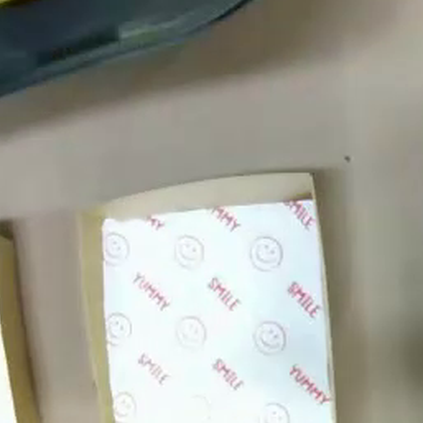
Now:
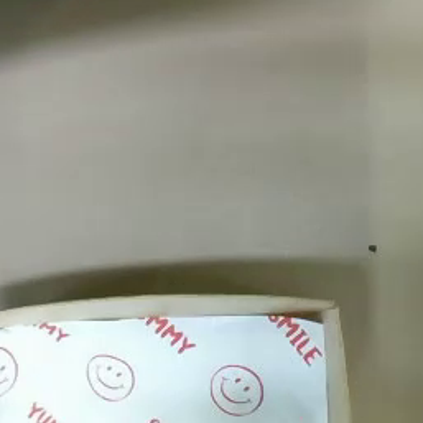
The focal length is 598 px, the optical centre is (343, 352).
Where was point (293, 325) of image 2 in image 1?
[298, 205]
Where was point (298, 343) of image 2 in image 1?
[301, 216]
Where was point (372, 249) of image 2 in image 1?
[347, 159]
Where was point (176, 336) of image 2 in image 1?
[229, 219]
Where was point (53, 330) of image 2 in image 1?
[154, 221]
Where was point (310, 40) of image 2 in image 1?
[305, 40]
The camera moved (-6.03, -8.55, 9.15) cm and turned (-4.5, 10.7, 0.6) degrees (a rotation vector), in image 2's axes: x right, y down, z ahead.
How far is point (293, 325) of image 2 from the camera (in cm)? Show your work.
Same point in image 1: (298, 205)
Lens distortion: small
Corrected for the turn = (298, 205) rotated by (4.5, -10.7, -0.6) degrees = (178, 149)
Parallax in y = 149 − 325 = -176 px
Pixels from centre = 149 − 352 = -203 px
Depth = (focal length × move down − pixels from centre × move ahead) / parallax = (598 × (-8.55) − (-203) × 9.15) / (-176) = (-5112.9 − (-1857.45)) / (-176) = -3255.45 / (-176) = 18.5 cm
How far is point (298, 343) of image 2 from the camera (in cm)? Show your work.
Same point in image 1: (301, 216)
Lens distortion: small
Corrected for the turn = (301, 216) rotated by (4.5, -10.7, -0.6) degrees = (182, 161)
Parallax in y = 161 − 343 = -182 px
Pixels from centre = 161 − 352 = -191 px
Depth = (focal length × move down − pixels from centre × move ahead) / parallax = (598 × (-8.55) − (-191) × 9.15) / (-182) = (-5112.9 − (-1747.65)) / (-182) = -3365.25 / (-182) = 18.5 cm
